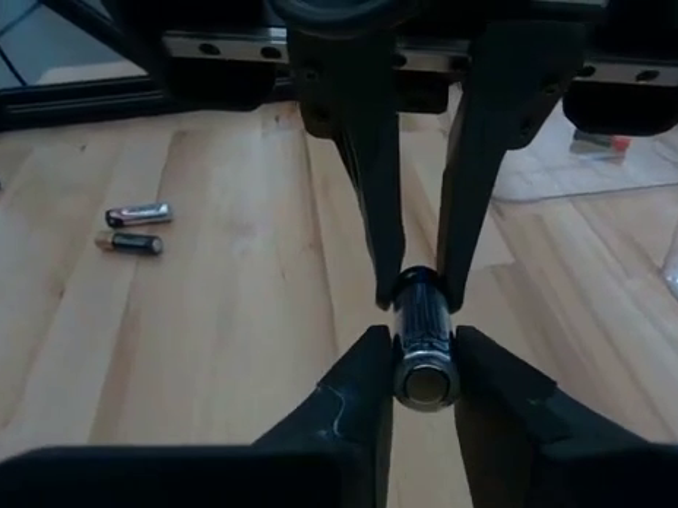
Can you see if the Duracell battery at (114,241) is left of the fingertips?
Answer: Yes
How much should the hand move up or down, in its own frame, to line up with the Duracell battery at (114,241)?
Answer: 5.3 cm down
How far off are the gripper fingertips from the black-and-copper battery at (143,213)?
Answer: Approx. 33.7 cm
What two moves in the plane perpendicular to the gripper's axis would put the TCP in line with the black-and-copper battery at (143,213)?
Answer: 19.3 cm to the left, 3.9 cm down
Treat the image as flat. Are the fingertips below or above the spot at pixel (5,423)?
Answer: Above
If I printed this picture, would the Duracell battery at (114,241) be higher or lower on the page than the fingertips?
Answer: Higher
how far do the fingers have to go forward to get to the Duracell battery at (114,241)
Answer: Approx. 24.6 cm
